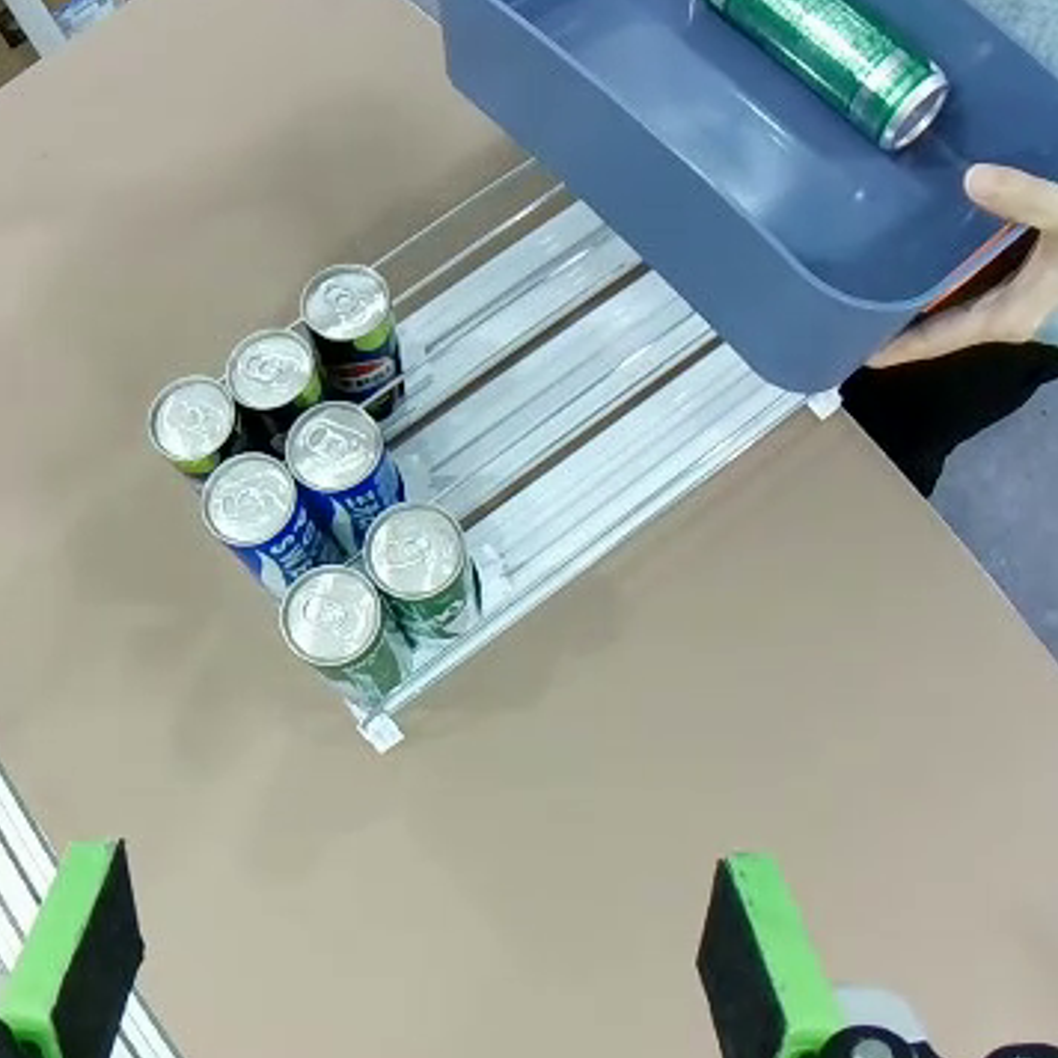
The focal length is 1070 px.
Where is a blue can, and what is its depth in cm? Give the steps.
Location: (257, 512)
Edge pixels: (231, 546), (300, 499)
Span in the image = √((300 − 231)² + (546 − 499)²) = 83 px
Real span ≈ 4.4 cm
Depth = focal length × real span / span in the image = 1070 × 4.4 / 83 = 56.7 cm
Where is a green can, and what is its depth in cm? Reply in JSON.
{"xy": [890, 90], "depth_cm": 43.0}
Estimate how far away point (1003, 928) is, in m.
0.572
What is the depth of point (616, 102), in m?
0.399
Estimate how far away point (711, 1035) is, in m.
0.585
